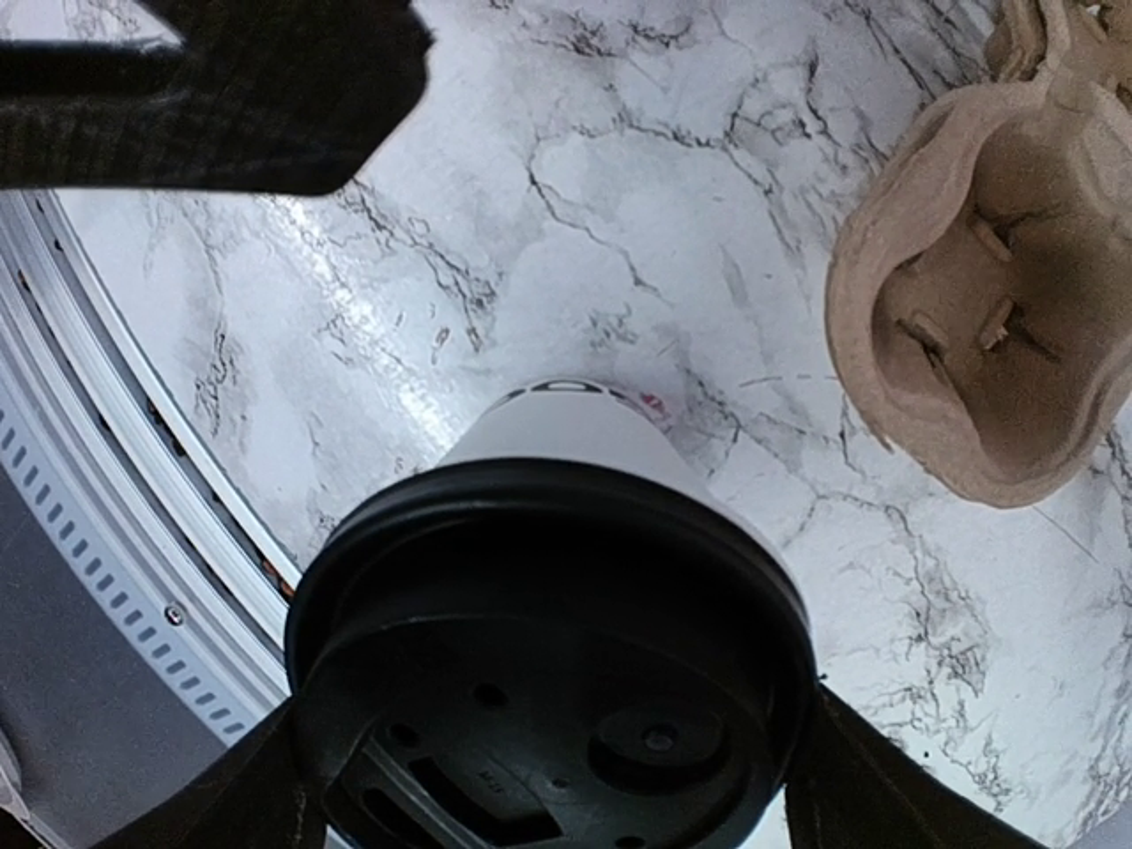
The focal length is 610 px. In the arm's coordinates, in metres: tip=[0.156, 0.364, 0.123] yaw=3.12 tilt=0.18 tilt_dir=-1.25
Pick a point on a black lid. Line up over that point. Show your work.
Black lid: pixel (543, 653)
Where the gripper would land: (558, 729)
Error right in the image ≈ -0.001 m
Error up in the image ≈ 0.032 m
Image right, in the arm's axes = (cos(yaw), sin(yaw)) = (cos(3.12), sin(3.12)) = (-1.000, 0.022)
Image up, in the arm's axes = (-sin(yaw), cos(yaw)) = (-0.022, -1.000)
Move = error right · image right + error up · image up = -0.001 · (-1.000, 0.022) + 0.032 · (-0.022, -1.000) = (0.000, -0.032) m
Target = tip + move = (0.156, 0.364) + (0.000, -0.032) = (0.156, 0.332) m
Length of the move = √(0.000² + (-0.032)²) = 0.032 m
Lined up already (within 0.02 m)? 0.032 ≥ 0.02, so no
